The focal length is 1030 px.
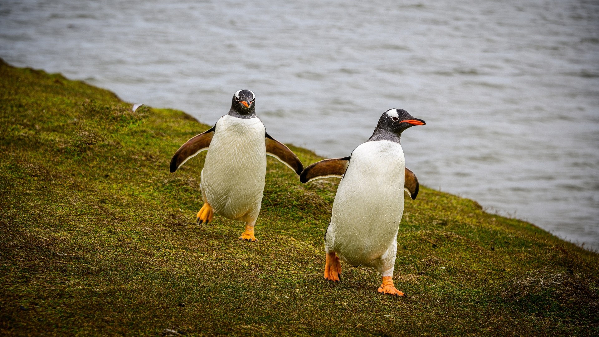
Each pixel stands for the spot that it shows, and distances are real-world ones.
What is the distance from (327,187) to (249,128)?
588cm

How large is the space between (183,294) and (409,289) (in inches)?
119

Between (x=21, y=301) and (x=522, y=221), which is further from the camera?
(x=522, y=221)

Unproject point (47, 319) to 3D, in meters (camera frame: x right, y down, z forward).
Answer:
(-1.70, 1.02, 6.95)

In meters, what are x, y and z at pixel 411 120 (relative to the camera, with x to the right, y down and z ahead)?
(1.05, -0.45, 9.66)

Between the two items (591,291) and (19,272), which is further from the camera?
(591,291)

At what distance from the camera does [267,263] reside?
1079 cm

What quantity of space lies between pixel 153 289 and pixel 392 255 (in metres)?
2.77

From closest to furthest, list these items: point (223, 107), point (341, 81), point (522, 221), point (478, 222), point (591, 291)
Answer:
point (591, 291)
point (478, 222)
point (522, 221)
point (223, 107)
point (341, 81)

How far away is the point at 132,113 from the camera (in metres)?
20.0

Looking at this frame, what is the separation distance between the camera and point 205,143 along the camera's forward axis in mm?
12445

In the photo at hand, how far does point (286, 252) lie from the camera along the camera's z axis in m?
11.8

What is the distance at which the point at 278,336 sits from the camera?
7.62 m

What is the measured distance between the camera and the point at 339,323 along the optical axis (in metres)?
8.25

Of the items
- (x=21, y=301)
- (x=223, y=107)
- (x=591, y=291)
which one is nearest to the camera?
(x=21, y=301)

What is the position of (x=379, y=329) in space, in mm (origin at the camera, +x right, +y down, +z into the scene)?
(645, 1288, 8242)

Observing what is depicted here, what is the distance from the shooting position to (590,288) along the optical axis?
11.0 meters

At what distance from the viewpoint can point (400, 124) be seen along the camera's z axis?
31.9 ft

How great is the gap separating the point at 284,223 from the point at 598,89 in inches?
2577

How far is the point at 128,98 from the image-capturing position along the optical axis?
177ft

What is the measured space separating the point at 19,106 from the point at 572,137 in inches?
1742

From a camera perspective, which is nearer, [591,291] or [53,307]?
[53,307]

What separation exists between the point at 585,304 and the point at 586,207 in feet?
104
